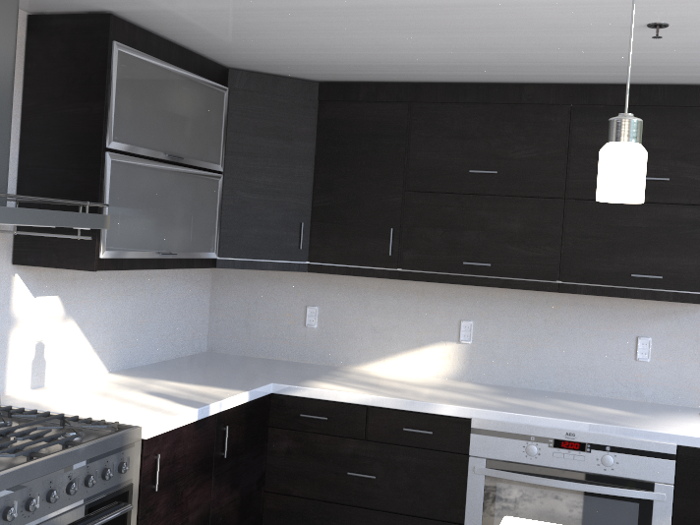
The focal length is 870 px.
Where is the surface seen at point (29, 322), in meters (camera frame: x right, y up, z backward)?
(-1.21, -0.23, -3.31)

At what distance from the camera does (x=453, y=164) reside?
3928mm

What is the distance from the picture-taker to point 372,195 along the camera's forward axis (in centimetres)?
405

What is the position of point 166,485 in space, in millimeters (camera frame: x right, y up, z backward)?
(-635, -771, -3035)

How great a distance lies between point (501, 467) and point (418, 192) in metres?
1.28

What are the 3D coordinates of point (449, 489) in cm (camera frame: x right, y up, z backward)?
(41, -93, -360)

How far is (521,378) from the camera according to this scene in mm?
4169

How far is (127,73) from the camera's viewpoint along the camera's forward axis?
125 inches

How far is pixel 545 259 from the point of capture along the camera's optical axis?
380cm

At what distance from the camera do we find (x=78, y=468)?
2.54 meters

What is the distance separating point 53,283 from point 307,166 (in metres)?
1.30

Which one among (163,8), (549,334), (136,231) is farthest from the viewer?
(549,334)

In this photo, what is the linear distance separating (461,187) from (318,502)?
5.00ft

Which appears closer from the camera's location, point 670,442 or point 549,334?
point 670,442

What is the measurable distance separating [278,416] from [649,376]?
170 centimetres

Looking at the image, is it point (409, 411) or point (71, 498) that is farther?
point (409, 411)

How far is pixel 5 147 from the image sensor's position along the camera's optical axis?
2676 millimetres

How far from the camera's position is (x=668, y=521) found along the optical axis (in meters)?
3.31

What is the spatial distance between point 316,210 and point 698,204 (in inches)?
66.7

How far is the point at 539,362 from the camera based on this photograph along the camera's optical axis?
13.6 ft

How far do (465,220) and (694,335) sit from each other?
1157 mm

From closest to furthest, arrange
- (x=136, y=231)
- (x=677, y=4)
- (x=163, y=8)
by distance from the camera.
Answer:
(x=677, y=4)
(x=163, y=8)
(x=136, y=231)

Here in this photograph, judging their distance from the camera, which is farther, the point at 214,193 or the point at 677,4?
the point at 214,193
